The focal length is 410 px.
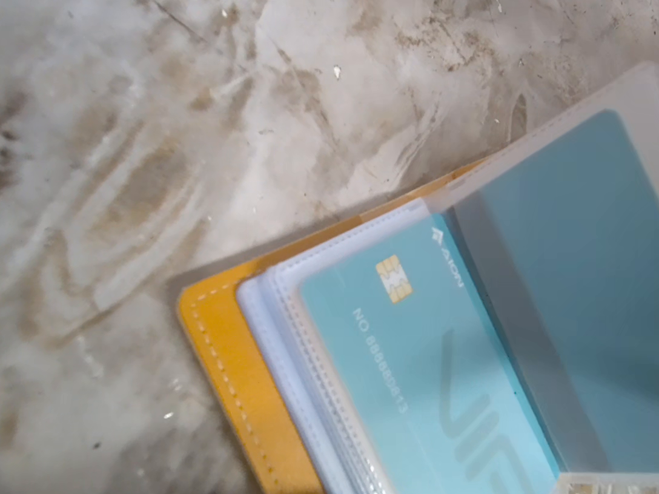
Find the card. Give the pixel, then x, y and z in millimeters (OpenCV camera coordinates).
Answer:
[645, 307], at (77, 14, 98)

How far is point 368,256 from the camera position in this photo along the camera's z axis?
10.8 cm

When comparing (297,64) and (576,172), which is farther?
(297,64)

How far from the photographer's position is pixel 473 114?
6.72 inches

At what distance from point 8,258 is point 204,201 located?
42 mm

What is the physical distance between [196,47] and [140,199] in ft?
0.147

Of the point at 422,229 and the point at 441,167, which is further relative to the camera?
the point at 441,167

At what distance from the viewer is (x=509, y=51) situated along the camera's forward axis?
0.647ft

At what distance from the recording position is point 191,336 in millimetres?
90

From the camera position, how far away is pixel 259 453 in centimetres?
8.6

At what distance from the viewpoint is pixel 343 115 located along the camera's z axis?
13.7 centimetres

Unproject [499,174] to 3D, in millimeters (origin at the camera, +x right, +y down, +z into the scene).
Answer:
(46, -18, 114)

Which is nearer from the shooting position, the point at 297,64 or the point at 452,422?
the point at 452,422

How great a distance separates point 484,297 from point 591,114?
0.051 meters

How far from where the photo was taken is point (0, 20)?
0.098 meters

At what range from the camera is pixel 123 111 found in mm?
104

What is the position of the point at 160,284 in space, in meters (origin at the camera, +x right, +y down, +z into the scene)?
(-0.039, 0.009, 0.095)

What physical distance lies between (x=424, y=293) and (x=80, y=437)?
0.087 metres
